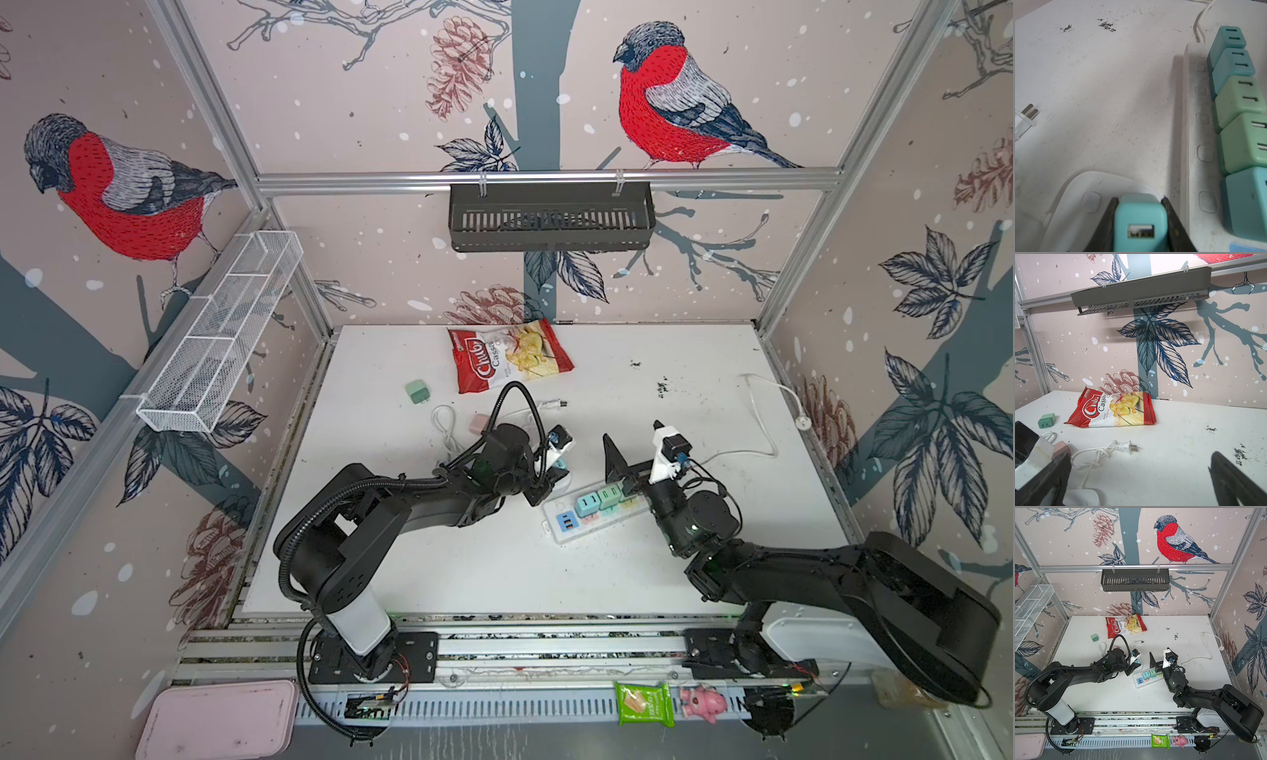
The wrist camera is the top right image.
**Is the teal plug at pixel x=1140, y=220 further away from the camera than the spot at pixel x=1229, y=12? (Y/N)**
N

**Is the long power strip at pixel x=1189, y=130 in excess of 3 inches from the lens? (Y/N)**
Y

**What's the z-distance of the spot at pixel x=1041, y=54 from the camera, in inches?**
10.9 inches

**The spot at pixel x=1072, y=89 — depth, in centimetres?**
23.3 centimetres

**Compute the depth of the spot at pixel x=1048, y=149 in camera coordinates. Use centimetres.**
18.5 centimetres

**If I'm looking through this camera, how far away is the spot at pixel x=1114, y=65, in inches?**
10.2 inches

